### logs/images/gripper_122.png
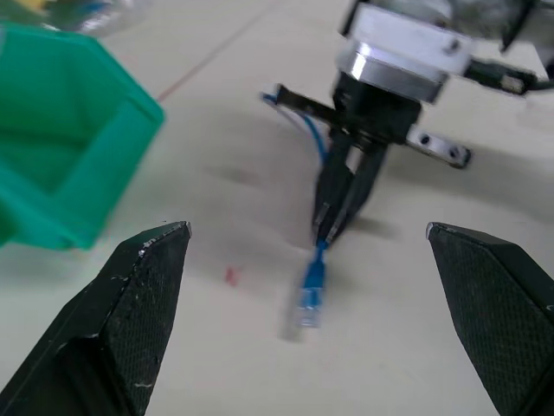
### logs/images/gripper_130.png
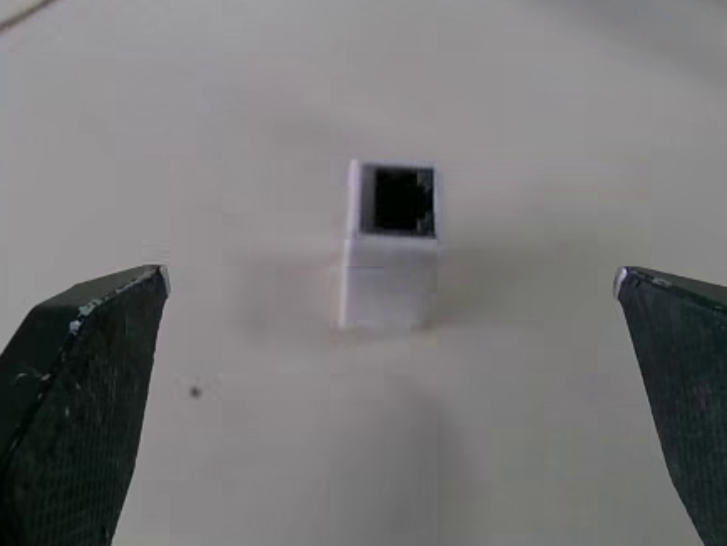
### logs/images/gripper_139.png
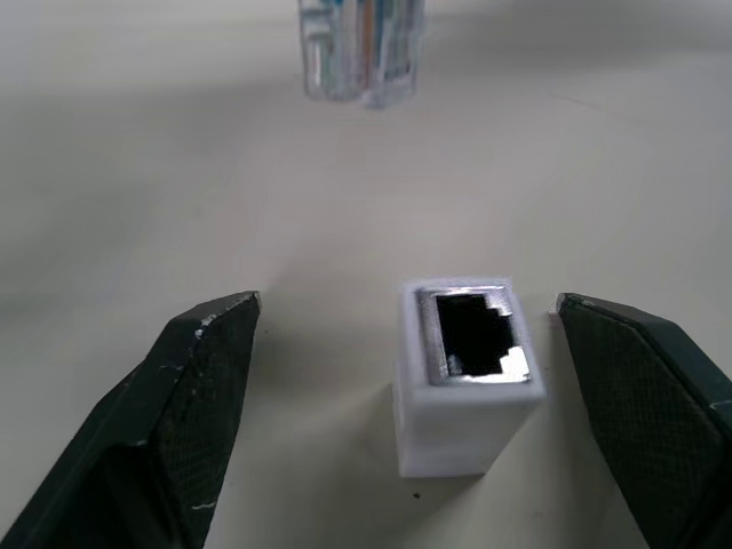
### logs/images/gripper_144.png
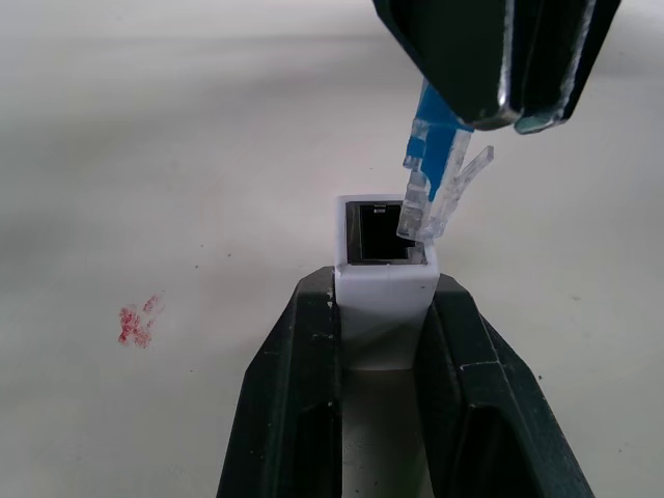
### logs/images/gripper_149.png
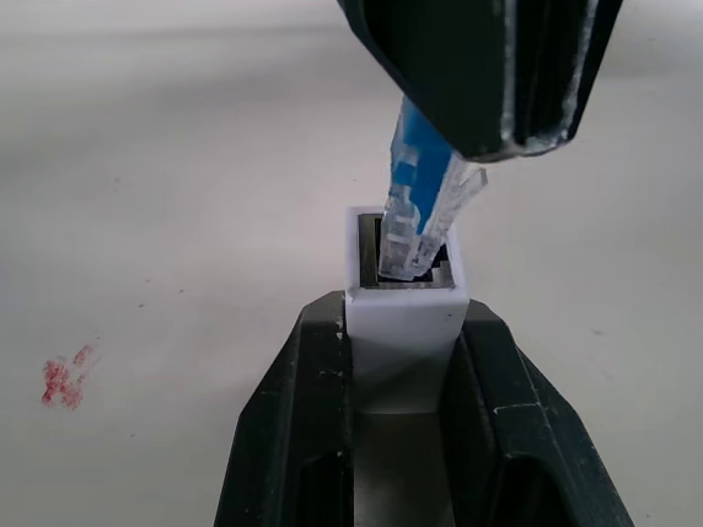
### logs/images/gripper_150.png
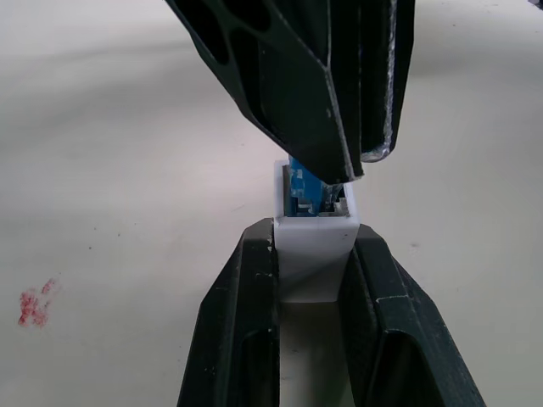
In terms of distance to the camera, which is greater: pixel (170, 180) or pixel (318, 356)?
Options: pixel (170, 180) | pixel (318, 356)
pixel (170, 180)
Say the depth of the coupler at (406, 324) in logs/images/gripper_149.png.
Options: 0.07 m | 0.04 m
0.07 m
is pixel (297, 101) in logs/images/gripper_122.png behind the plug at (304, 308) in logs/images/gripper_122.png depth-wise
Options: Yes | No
Yes
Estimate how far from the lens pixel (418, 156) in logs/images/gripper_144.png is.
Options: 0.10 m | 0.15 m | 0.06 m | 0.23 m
0.06 m
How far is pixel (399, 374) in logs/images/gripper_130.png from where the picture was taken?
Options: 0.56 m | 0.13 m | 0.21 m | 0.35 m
0.13 m
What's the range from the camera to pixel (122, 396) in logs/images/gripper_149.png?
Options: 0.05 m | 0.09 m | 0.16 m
0.09 m
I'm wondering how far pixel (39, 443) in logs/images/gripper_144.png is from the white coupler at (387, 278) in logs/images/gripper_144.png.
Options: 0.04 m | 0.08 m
0.08 m
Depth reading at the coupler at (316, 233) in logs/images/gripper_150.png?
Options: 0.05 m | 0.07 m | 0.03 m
0.07 m
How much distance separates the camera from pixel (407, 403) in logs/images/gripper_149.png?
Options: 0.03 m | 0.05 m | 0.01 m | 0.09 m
0.09 m
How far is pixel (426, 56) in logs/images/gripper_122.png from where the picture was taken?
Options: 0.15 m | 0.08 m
0.15 m
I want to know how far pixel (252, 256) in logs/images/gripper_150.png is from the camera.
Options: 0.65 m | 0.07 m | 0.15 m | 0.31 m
0.07 m
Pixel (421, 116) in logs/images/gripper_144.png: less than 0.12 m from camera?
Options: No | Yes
Yes
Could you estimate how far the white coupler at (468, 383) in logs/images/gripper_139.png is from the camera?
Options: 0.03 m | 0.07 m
0.07 m
